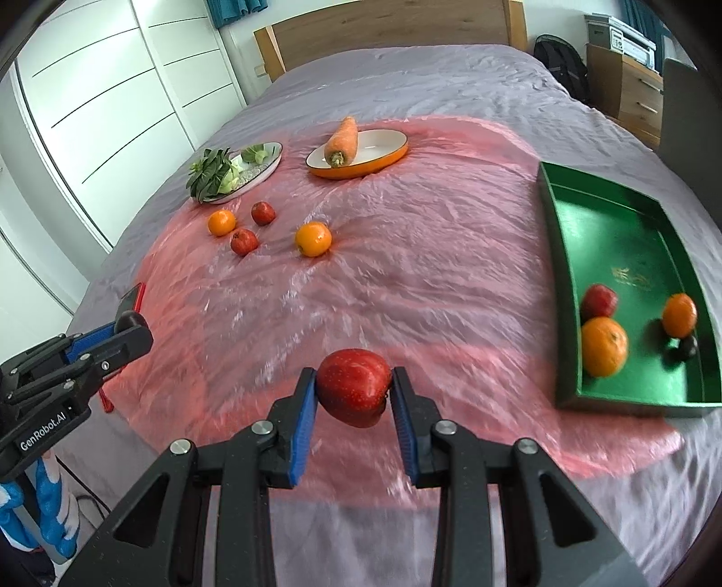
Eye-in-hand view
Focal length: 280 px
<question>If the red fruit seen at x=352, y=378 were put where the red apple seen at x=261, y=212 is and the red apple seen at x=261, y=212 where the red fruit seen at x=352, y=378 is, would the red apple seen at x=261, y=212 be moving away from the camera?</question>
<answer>no</answer>
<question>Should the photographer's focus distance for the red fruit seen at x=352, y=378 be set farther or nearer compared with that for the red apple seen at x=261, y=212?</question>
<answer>nearer</answer>
